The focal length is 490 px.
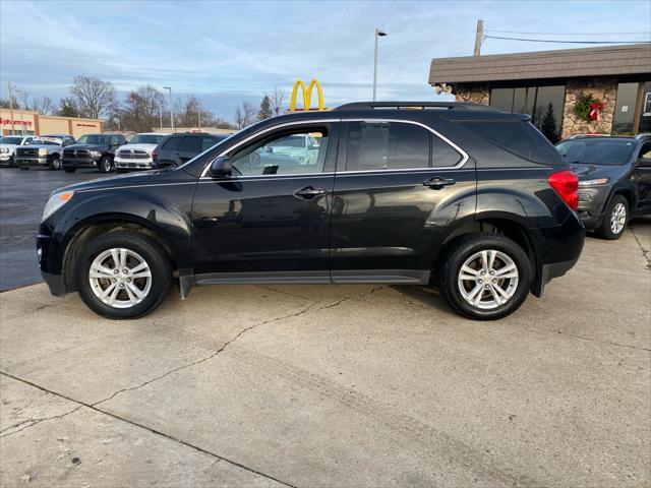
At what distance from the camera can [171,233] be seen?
13.8ft

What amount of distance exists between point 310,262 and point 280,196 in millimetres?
634

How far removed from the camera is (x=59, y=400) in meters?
3.07

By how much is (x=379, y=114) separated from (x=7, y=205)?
10.7 metres

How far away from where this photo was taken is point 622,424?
113 inches

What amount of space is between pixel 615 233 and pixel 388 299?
5.40 meters

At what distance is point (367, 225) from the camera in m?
4.21

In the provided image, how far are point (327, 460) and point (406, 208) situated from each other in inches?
90.2

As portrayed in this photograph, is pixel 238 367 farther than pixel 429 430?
Yes

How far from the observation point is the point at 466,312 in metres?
4.37

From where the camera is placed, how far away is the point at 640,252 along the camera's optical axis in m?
7.38

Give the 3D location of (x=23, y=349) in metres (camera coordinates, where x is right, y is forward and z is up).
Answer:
(-2.33, 3.78, -0.81)

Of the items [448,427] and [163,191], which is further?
[163,191]

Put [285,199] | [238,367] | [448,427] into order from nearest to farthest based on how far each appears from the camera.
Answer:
[448,427] < [238,367] < [285,199]

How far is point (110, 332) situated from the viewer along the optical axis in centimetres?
409

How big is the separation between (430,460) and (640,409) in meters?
1.49

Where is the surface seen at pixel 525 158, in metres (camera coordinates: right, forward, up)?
(1.78, 4.35, 0.76)

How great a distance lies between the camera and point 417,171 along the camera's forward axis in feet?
13.9

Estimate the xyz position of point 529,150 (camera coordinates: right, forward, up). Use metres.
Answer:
(1.82, 4.37, 0.83)

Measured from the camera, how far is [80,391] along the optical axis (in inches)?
125

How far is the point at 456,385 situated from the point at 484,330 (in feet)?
3.54

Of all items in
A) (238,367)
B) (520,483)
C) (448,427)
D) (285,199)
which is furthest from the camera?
(285,199)

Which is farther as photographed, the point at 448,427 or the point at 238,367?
the point at 238,367
